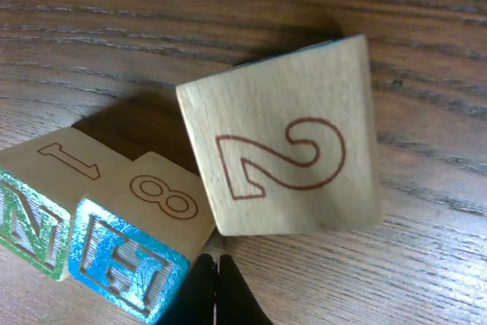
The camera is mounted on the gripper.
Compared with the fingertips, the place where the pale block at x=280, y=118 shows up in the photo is higher.
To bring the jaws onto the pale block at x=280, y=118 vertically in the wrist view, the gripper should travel 56 mm up.
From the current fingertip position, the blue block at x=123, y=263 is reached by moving 22 mm to the left, 19 mm up and 18 mm back.
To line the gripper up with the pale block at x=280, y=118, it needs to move 12 mm to the right.
